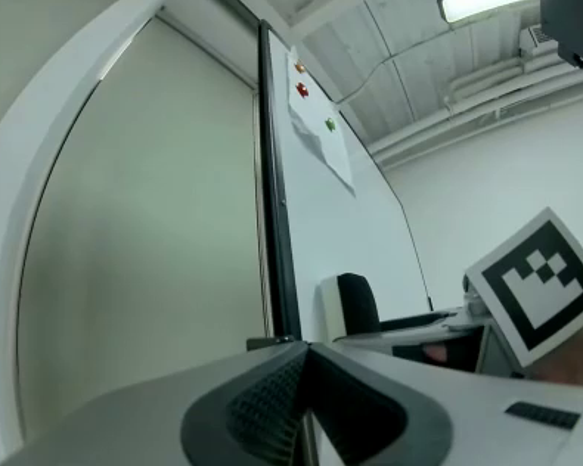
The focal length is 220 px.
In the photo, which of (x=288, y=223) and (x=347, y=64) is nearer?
(x=288, y=223)

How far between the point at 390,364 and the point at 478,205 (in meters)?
2.390

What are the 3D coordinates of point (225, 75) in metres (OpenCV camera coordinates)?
(-0.396, -0.913, 1.123)

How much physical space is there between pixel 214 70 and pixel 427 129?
1.916 meters

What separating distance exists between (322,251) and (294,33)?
1556mm

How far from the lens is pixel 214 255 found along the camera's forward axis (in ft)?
2.469

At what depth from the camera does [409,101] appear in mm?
1905

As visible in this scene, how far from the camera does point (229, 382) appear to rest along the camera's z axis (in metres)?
0.068

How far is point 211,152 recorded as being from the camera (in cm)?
88.3

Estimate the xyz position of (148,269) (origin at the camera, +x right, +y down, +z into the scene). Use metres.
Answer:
(-0.383, 0.095, 0.540)

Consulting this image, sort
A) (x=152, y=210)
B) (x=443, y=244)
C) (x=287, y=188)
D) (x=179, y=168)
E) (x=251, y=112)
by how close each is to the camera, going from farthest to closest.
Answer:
(x=443, y=244) → (x=251, y=112) → (x=179, y=168) → (x=152, y=210) → (x=287, y=188)

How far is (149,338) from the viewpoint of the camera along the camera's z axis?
47.8 centimetres

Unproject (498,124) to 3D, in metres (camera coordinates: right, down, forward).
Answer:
(2.124, -1.155, 1.634)

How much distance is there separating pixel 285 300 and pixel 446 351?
119mm

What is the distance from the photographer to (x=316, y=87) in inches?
19.46

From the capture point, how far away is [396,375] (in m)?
0.067

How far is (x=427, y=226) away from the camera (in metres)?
1.992

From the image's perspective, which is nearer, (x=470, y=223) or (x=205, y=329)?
(x=205, y=329)

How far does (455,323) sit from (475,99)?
92.60 inches

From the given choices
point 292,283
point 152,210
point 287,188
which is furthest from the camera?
point 152,210

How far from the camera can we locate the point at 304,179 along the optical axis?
26.5cm

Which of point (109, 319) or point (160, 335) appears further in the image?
point (160, 335)

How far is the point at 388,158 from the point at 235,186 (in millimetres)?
2085
